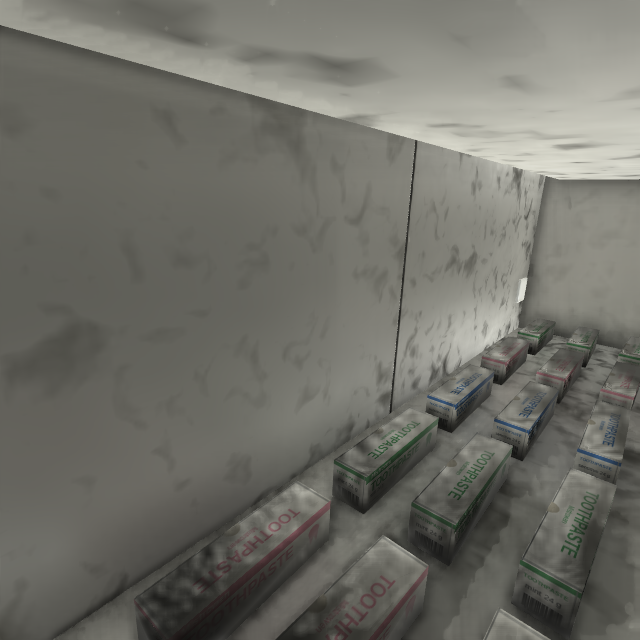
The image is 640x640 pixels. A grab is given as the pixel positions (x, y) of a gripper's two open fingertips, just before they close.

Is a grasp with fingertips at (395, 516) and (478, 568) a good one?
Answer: No

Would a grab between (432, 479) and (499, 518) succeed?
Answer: Yes

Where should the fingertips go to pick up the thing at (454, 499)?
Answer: [[413, 493], [508, 512]]

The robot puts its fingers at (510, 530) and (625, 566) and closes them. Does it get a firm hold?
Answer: Yes

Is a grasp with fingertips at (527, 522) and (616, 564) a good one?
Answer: Yes

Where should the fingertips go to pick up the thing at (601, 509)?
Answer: [[523, 525], [617, 573]]

